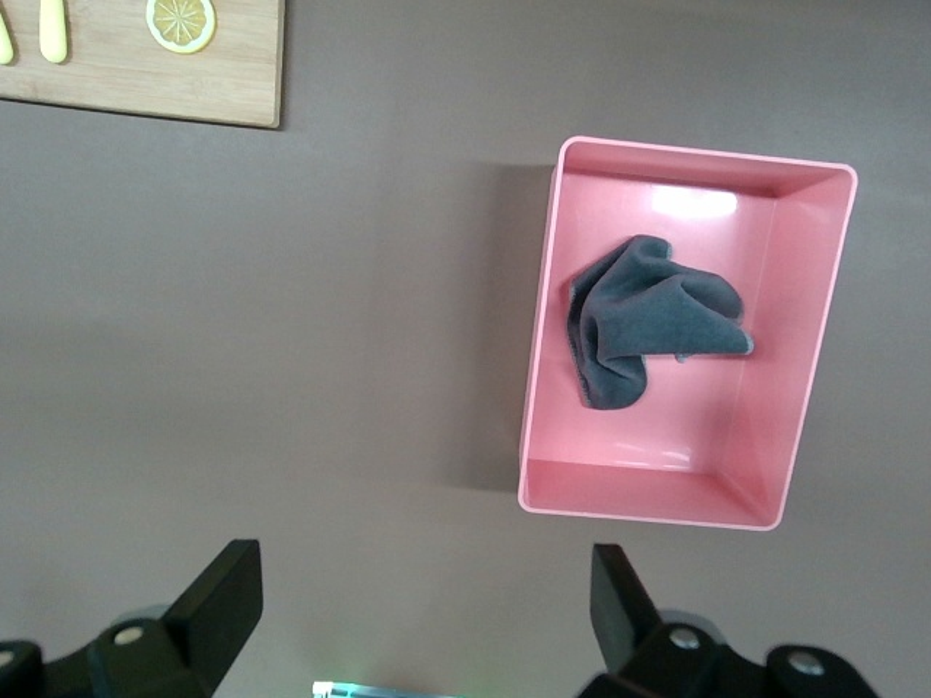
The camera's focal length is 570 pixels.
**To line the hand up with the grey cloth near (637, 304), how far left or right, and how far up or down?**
Centering the claw on the grey cloth means moving it 16.6 cm right and 6.1 cm up.

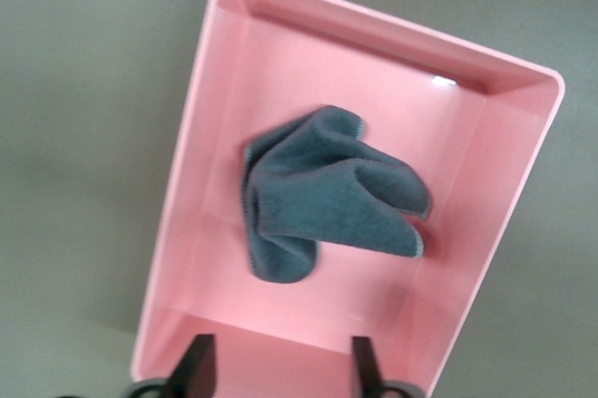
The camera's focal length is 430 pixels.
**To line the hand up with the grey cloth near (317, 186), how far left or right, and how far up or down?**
Centering the claw on the grey cloth means moving it 1.5 cm right and 5.1 cm up.

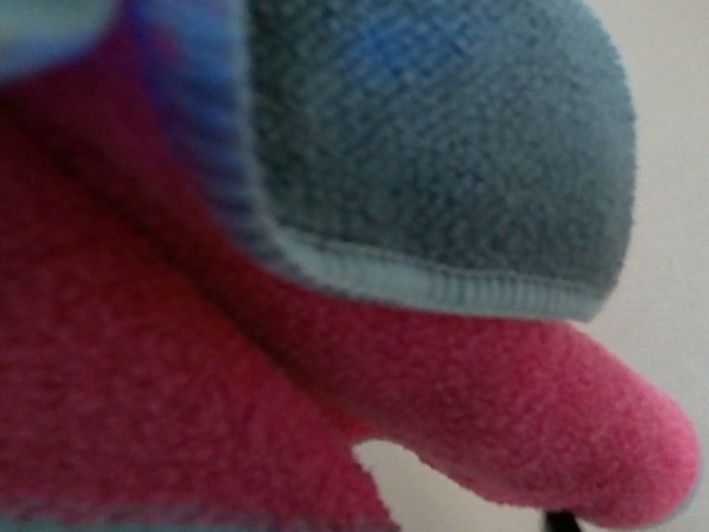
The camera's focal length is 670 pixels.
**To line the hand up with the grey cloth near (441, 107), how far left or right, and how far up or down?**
Centering the claw on the grey cloth near (441, 107) means moving it 1.3 cm right and 9.0 cm up.

